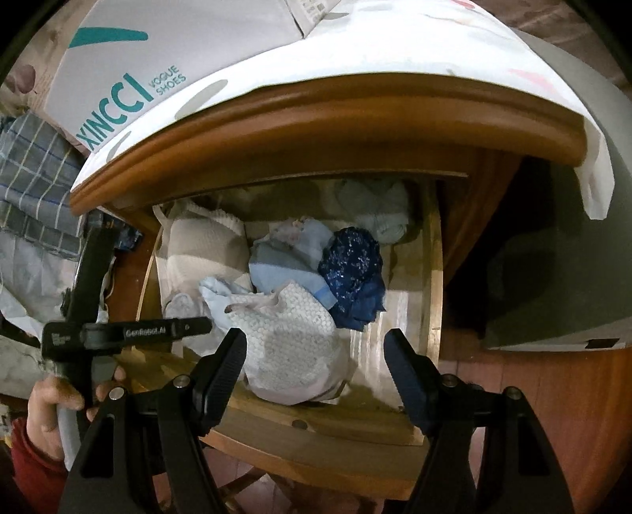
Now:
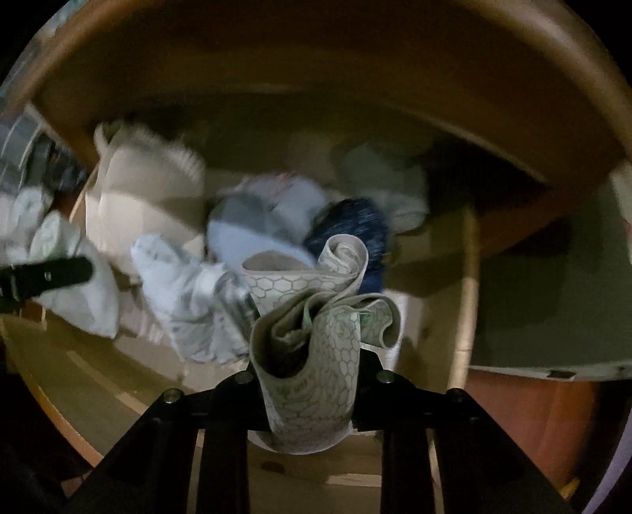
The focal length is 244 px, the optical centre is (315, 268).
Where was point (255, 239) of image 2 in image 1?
[283, 271]
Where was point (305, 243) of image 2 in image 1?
[318, 269]
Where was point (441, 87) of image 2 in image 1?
[341, 154]
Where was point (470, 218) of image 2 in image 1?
[435, 220]
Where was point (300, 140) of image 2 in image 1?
[309, 184]
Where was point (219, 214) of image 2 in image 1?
[254, 258]
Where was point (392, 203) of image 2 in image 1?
[377, 223]
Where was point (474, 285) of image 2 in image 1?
[440, 274]
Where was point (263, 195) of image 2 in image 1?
[284, 238]
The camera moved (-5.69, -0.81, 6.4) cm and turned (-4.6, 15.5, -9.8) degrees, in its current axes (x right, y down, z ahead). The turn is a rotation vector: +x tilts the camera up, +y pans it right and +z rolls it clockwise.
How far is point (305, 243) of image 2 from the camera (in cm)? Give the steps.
Match in image 1: (318, 269)
Lens distortion: small
Corrected for the turn = (318, 269) rotated by (4.6, -15.5, 9.8) degrees = (252, 244)
Parallax in x = 252 - 305 = -53 px
Pixels from centre = 252 - 315 = -63 px
Depth = (focal length * move right - pixels from centre * move ahead) / parallax = (244 * (-5.69) - (-63) * 6.4) / (-53) = (-1388.36 - (-403.2)) / (-53) = -985.16 / (-53) = 18.6 cm
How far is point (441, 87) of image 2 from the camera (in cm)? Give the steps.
Match in image 1: (341, 154)
Lens distortion: too large to triangulate
Depth by eye ≈ 6.6 cm
